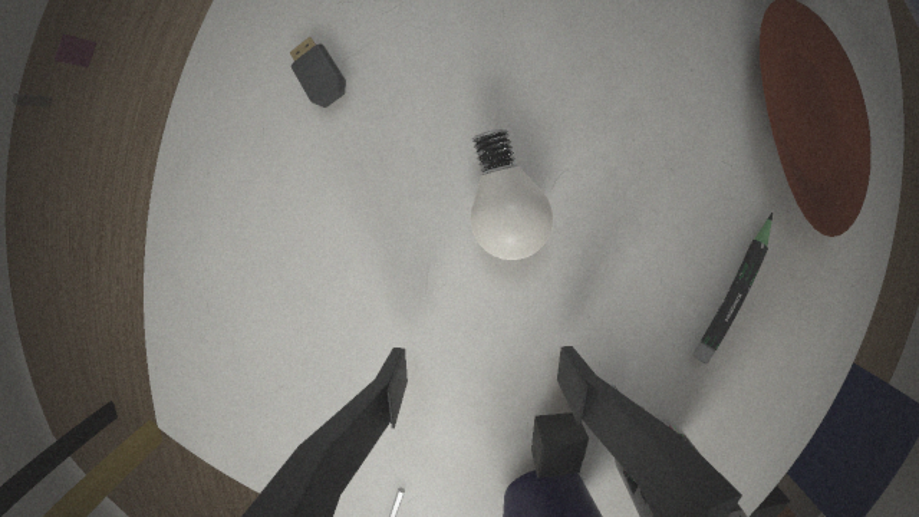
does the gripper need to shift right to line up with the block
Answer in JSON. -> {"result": true}
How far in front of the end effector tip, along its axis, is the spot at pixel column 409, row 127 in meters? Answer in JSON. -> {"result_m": 0.021}
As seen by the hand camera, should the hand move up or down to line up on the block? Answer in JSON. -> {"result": "down"}
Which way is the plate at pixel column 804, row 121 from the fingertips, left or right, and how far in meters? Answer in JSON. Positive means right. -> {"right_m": 0.238}
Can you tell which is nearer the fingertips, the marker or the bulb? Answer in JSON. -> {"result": "bulb"}
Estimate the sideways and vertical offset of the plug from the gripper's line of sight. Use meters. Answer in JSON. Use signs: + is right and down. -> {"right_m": -0.082, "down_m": -0.144}
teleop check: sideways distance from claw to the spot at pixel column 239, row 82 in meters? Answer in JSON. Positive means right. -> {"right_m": -0.141}
